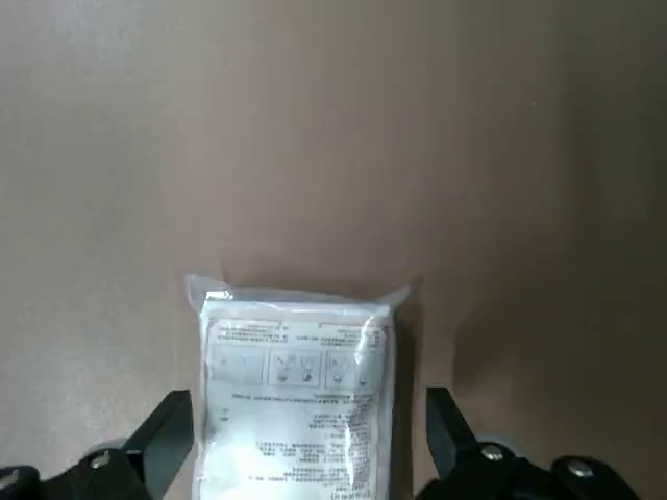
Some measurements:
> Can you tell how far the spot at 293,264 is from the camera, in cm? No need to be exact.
Approximately 17 cm.
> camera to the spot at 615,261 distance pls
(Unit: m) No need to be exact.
The depth is 0.16 m.
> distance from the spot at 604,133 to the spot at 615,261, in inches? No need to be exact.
Somewhere around 2 in.
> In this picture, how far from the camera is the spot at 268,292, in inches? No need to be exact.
Around 7 in.
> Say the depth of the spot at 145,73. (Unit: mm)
Looks like 172 mm.
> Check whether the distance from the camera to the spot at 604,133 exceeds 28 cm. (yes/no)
No.
